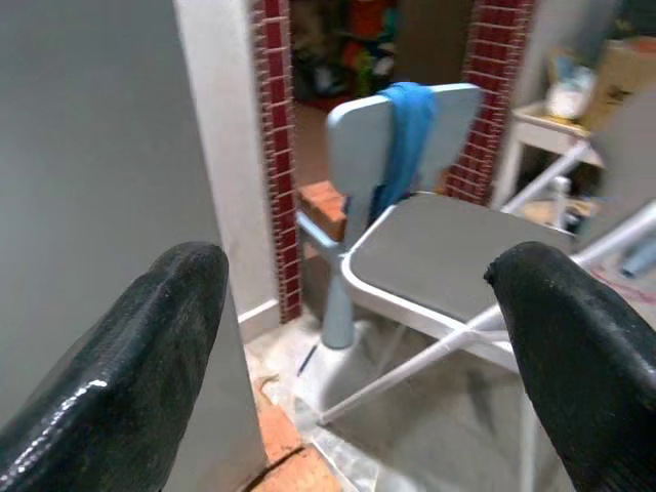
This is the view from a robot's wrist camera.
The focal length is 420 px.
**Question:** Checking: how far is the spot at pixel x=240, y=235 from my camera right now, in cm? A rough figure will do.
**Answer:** 94 cm.

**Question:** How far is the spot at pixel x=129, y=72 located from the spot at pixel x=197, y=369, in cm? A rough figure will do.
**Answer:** Roughly 26 cm.

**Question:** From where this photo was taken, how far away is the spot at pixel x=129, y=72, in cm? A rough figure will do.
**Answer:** Close to 27 cm.

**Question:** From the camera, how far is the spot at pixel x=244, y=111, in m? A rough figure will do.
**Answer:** Approximately 0.81 m.

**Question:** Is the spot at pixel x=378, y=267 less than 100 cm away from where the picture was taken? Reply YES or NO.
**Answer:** YES

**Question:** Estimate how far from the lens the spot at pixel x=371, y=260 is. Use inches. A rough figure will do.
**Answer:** Estimated at 29 in.

